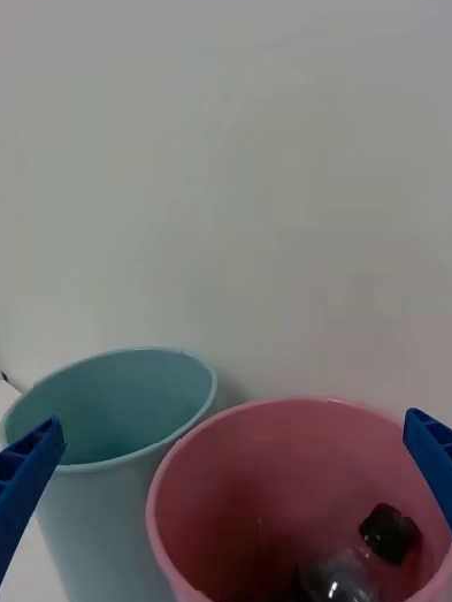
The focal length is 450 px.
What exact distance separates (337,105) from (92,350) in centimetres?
43.2

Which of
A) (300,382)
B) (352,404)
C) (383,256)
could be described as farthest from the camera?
(300,382)

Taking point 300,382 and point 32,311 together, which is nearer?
point 300,382

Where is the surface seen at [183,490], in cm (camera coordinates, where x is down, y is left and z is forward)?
(11.8, 2.6, 28.2)

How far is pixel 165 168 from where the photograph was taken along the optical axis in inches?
14.24

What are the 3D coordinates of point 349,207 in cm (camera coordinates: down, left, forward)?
(-5.5, -7.3, 26.7)

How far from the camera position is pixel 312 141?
0.268m

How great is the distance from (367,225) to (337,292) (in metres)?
0.050

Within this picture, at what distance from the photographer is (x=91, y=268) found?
49.8 centimetres

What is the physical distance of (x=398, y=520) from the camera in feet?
0.890

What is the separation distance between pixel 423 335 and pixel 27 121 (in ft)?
1.474

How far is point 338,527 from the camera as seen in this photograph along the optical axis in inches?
12.68

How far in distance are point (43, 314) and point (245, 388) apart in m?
0.377

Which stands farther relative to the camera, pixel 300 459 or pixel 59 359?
pixel 59 359

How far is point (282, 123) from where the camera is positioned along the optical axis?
0.277 m

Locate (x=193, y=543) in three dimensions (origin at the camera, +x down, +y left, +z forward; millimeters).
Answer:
(159, 21, 295)

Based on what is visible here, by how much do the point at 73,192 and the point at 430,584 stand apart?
439 millimetres

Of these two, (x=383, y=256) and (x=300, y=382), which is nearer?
(x=383, y=256)

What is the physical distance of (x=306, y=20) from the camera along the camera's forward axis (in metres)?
0.245

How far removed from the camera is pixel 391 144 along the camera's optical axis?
238 millimetres

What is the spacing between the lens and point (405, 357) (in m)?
0.277

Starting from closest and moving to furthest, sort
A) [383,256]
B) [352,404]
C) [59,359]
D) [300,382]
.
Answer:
[383,256], [352,404], [300,382], [59,359]

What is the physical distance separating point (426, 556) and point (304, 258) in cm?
19.0
